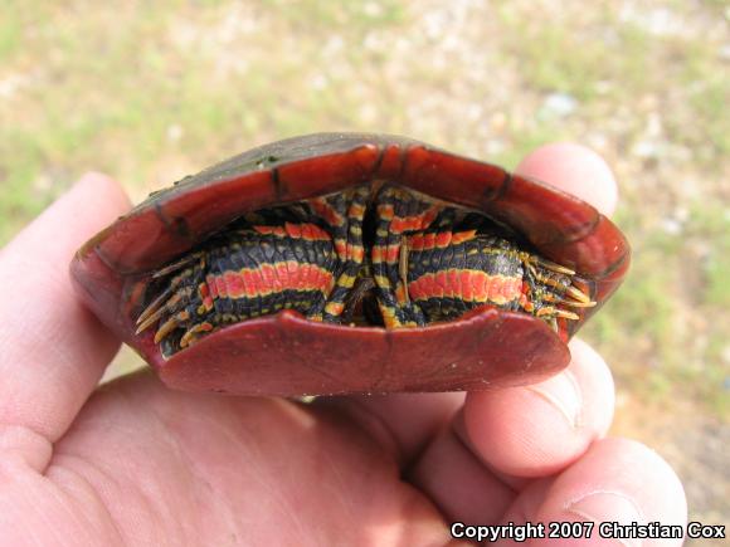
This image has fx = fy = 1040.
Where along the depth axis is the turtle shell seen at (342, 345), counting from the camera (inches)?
6.6 in, roughly.
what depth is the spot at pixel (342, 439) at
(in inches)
I'd say 9.8 in.
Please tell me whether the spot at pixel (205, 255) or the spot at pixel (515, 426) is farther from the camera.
Looks like the spot at pixel (515, 426).
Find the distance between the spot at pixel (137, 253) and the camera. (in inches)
That's 7.1 in.
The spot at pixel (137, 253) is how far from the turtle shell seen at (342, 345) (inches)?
I get 1.6 in.
